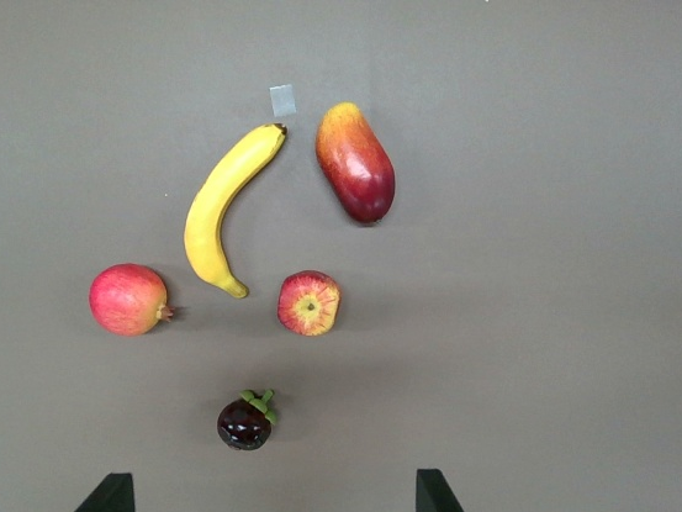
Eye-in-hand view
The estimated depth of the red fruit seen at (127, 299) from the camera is 49 centimeters.
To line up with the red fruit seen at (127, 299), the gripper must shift left.
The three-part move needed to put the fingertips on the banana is 4 centimeters to the left, 19 centimeters up and 34 centimeters forward.
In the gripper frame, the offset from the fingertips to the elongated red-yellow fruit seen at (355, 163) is 6 centimeters to the right, 17 centimeters up and 32 centimeters forward.
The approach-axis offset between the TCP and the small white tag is 36 centimeters.
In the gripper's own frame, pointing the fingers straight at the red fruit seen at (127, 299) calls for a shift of 17 centimeters to the left and 4 centimeters up.
